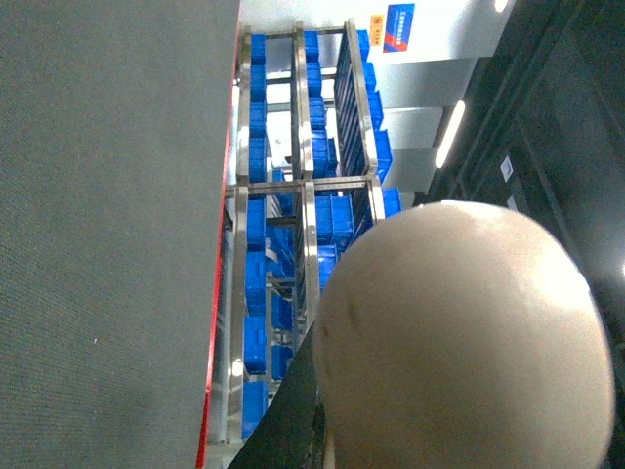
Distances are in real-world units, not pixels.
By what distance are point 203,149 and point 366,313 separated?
64.9 cm

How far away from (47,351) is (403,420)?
282 millimetres

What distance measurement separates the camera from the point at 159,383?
42.8cm

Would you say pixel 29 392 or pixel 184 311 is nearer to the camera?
pixel 29 392

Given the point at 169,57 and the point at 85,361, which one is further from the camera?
the point at 169,57

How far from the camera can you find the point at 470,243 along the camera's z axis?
0.08 meters

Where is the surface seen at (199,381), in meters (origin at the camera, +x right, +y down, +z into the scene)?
(-0.171, 0.198, 0.536)

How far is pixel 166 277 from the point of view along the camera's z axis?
468 mm

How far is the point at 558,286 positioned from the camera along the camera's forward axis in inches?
2.96

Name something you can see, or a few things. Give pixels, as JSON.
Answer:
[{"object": "steel rack", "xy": [304, 195]}]

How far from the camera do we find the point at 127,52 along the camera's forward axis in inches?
15.80

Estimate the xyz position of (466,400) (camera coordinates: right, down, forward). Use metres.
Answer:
(0.026, 0.029, 0.068)

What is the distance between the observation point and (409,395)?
7.2cm

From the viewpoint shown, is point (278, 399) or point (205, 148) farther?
point (205, 148)

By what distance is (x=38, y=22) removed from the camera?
0.27 metres

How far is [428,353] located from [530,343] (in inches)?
0.72

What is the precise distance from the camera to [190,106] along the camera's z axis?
613 mm

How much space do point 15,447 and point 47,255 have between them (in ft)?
0.40
